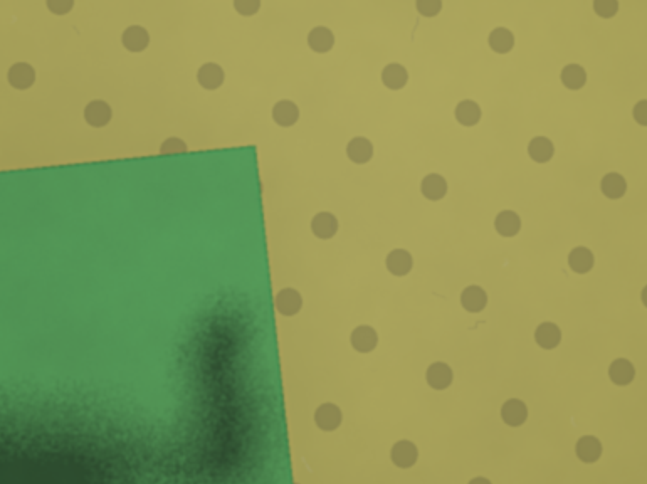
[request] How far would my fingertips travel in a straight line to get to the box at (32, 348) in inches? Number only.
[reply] 8.7
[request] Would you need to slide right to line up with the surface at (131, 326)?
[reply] no
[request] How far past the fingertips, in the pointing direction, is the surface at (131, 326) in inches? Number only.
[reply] 7.7
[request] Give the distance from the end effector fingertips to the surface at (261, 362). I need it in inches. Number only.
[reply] 8.5
